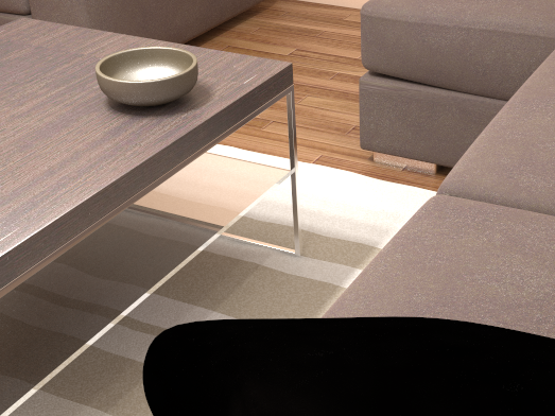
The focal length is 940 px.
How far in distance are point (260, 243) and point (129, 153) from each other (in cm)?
79

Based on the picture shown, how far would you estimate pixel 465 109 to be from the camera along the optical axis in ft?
9.06

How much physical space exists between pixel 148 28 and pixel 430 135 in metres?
1.37

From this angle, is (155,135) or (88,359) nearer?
(155,135)

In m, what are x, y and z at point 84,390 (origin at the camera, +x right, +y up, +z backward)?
(-0.42, -0.40, -2.14)

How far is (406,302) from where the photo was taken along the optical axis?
55.0 inches

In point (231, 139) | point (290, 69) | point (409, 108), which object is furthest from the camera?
point (231, 139)

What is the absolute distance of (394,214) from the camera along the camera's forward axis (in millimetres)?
2739

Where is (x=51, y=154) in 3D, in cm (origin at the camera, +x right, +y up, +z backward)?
(-44, 11, -192)

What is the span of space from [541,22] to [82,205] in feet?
4.69

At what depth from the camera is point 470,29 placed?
2632 millimetres

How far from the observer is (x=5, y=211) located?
1722 mm

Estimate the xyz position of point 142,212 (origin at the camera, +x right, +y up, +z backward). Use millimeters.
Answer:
(-318, -12, -2289)

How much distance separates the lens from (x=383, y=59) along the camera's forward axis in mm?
2824

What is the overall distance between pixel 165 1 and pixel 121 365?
6.42 feet

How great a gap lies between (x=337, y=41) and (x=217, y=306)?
1.99 m

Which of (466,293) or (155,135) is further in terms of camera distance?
(155,135)

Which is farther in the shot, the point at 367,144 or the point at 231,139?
the point at 231,139

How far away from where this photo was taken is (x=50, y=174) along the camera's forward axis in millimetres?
1841

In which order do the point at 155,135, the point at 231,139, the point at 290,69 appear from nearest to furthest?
the point at 155,135 < the point at 290,69 < the point at 231,139

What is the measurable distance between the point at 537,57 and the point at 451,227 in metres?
1.14

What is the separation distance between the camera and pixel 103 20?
3489 millimetres

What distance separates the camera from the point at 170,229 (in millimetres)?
2211
